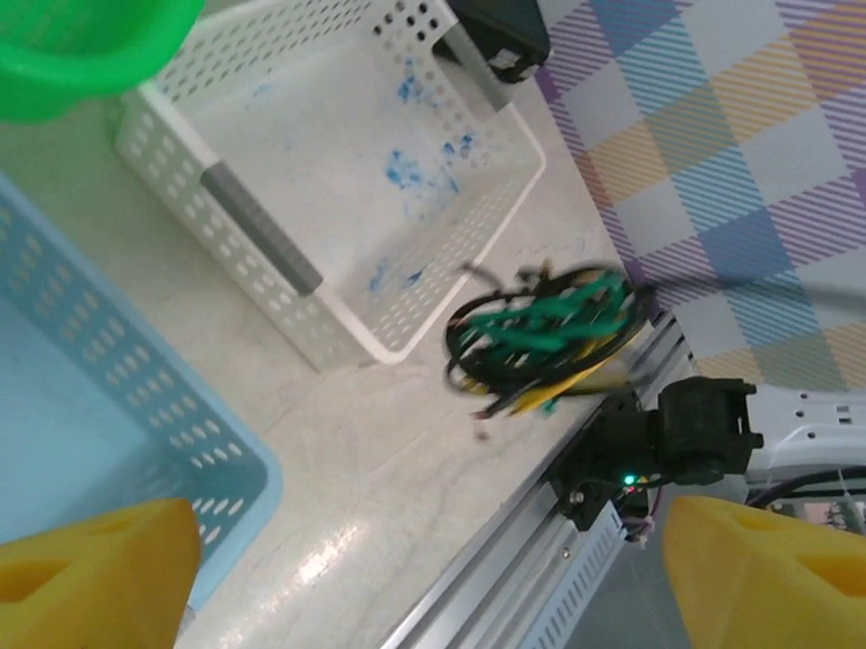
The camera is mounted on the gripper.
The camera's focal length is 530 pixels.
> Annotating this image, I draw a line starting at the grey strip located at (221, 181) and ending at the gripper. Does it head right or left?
right
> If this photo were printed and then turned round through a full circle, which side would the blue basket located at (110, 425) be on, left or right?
left
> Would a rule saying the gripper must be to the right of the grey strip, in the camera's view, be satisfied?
yes
